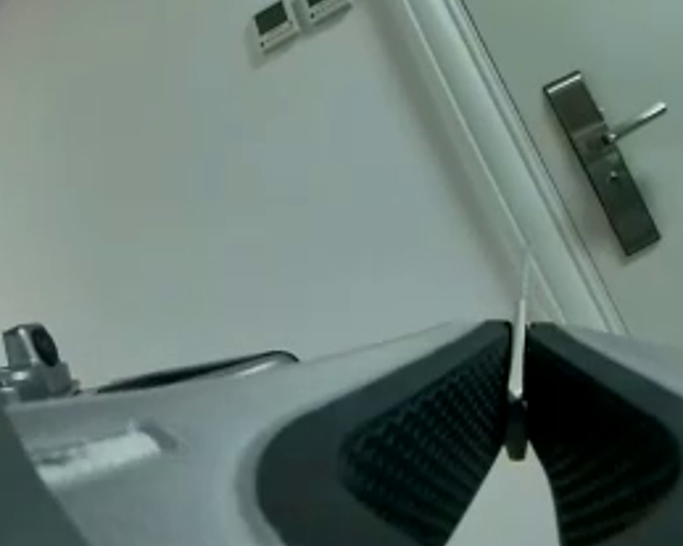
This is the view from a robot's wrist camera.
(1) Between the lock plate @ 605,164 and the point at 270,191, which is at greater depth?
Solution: The point at 270,191
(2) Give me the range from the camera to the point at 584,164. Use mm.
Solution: Approx. 543 mm
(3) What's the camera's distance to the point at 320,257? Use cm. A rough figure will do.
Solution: Approx. 76 cm
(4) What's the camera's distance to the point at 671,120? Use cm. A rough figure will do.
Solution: Approx. 46 cm
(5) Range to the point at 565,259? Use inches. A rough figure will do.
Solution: Approx. 23 in
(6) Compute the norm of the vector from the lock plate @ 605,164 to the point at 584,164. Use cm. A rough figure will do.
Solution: Approx. 4 cm
